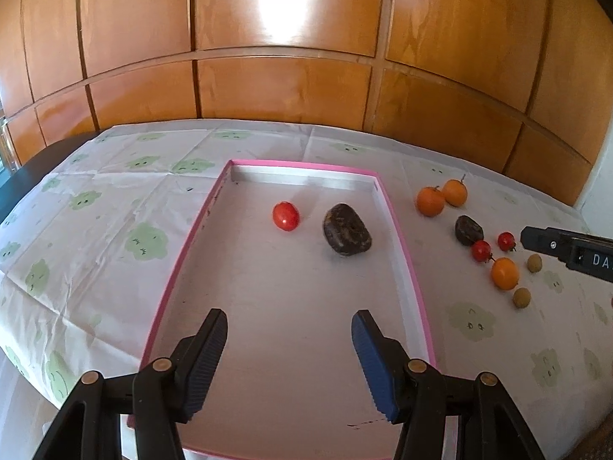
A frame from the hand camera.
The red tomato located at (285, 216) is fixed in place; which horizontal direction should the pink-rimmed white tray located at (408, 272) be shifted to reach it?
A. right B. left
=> B
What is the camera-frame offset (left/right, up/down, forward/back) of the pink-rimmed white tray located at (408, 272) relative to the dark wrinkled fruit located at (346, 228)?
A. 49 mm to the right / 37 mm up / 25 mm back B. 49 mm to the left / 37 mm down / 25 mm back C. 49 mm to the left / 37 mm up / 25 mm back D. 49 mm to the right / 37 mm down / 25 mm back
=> D
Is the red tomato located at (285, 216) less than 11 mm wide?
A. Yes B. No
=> B
